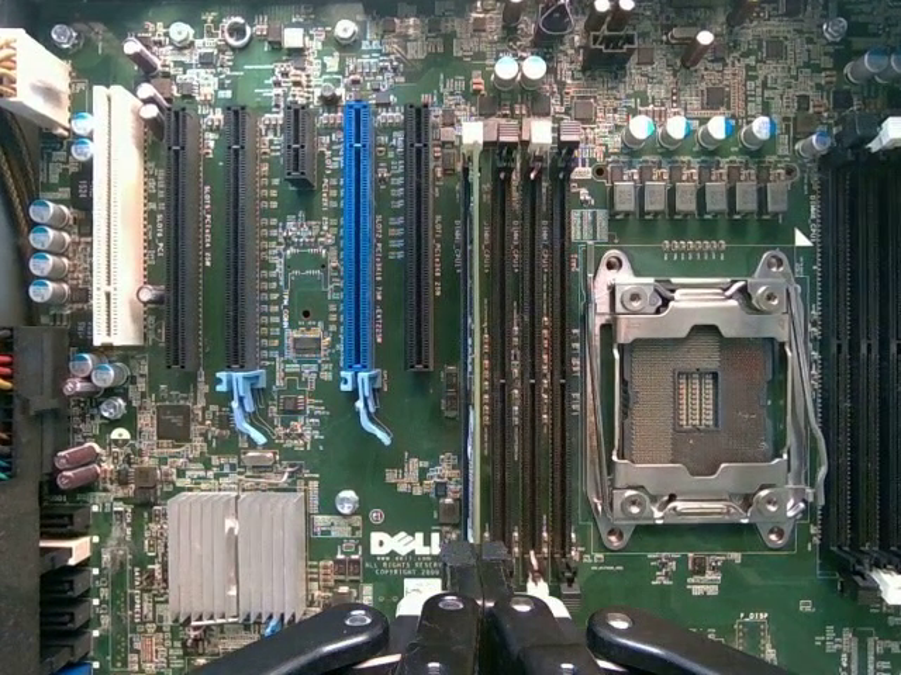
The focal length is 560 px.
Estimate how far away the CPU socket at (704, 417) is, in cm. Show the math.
Real size ≈ 8.3 cm
Endpoints: (704, 279), (704, 522)
Apparent size = 522 − 279 = 243 px
Distance = focal length × real size / apparent size = 560 × 8.3 / 243 = 19.1 cm
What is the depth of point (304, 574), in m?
0.19
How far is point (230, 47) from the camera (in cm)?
19.5
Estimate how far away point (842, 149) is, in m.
0.18
